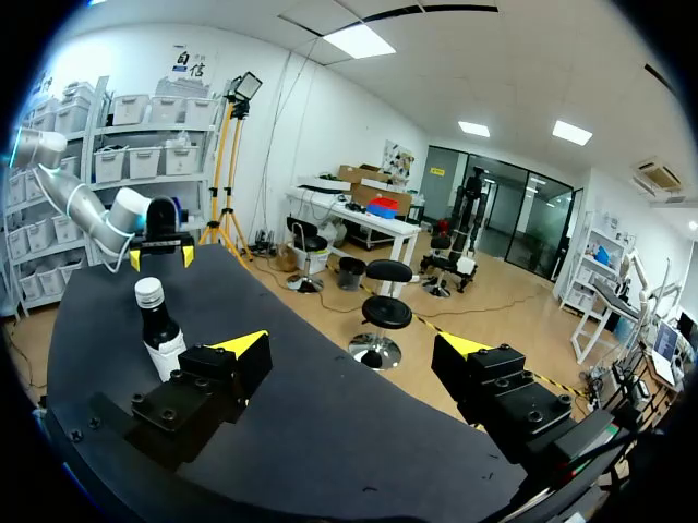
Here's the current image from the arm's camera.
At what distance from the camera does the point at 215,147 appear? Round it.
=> The point at 215,147 appears at a camera distance of 138 cm.
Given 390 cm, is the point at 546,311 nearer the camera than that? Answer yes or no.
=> yes
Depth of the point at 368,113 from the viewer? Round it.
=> Seen from the camera, the point at 368,113 lies at a depth of 276 cm.
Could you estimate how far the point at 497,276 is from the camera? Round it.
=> The depth of the point at 497,276 is 301 cm.
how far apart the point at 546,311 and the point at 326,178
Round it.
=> The direct distance between the point at 546,311 and the point at 326,178 works out to 309 cm.
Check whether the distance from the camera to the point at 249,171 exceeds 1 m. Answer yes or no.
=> yes
